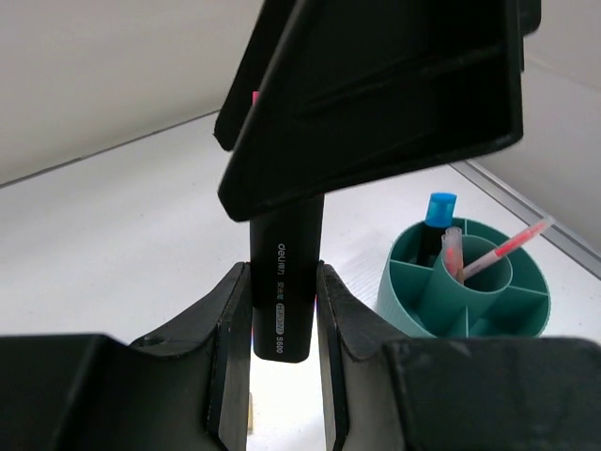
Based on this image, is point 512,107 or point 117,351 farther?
point 512,107

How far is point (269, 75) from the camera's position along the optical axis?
3.49 inches

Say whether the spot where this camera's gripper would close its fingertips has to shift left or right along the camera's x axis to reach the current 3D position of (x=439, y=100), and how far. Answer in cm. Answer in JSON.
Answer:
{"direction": "right", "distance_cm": 4.1}

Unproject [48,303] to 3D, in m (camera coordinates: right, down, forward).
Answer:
(-0.298, 0.084, 0.425)

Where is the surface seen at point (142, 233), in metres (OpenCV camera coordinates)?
(-0.215, 0.004, 0.489)

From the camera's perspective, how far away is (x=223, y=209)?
20.35 inches

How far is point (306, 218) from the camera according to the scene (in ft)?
0.43

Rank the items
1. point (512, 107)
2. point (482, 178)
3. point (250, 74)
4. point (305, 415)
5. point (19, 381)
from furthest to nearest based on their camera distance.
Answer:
point (482, 178) > point (305, 415) > point (250, 74) > point (512, 107) > point (19, 381)

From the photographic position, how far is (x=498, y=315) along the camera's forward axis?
14.55 inches

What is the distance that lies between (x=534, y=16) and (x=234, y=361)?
121mm

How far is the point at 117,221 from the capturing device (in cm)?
50.1

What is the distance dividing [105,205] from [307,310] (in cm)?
47.4

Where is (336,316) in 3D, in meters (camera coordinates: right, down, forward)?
(0.008, 0.021, 0.091)

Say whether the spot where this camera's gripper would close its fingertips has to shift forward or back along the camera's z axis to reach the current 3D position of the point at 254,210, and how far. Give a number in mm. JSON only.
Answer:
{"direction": "back", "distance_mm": 45}

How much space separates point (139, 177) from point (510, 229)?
0.54 metres

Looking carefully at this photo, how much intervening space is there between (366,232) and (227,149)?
1.156 feet

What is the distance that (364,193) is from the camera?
1.770ft

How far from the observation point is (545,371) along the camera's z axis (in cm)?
3.2

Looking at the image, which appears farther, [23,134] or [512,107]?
[23,134]

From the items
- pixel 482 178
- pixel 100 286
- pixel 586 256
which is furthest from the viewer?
pixel 482 178

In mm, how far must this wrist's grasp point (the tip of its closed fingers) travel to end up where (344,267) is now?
317

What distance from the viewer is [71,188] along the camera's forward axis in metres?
0.54

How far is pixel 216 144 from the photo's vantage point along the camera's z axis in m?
0.60

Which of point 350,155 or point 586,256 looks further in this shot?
point 586,256

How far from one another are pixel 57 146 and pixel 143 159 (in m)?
0.13

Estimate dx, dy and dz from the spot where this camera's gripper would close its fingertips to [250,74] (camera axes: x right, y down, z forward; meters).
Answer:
(-0.016, -0.081, 0.002)

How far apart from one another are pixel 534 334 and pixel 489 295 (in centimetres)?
5.9
